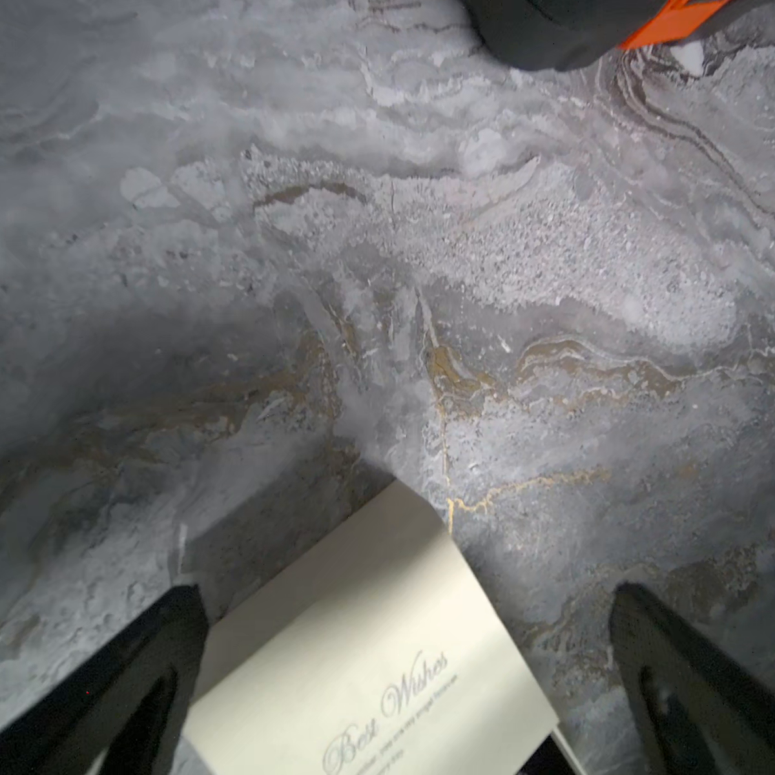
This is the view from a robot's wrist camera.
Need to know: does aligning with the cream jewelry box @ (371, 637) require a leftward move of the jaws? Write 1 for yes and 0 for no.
1
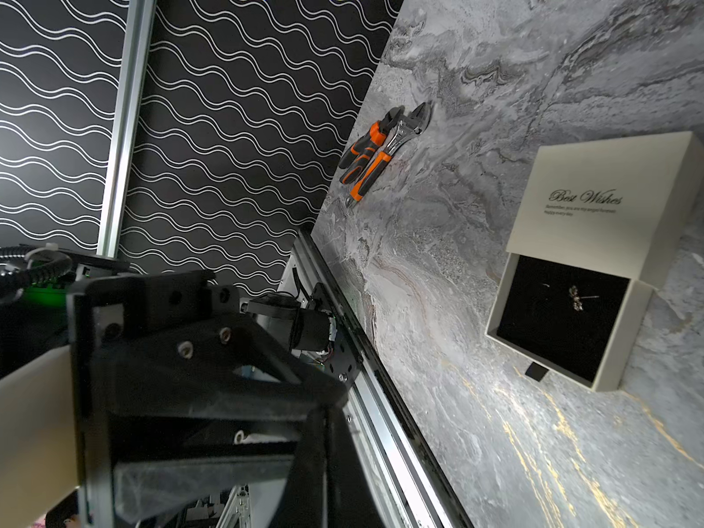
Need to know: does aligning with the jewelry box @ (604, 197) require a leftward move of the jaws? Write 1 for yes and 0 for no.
0
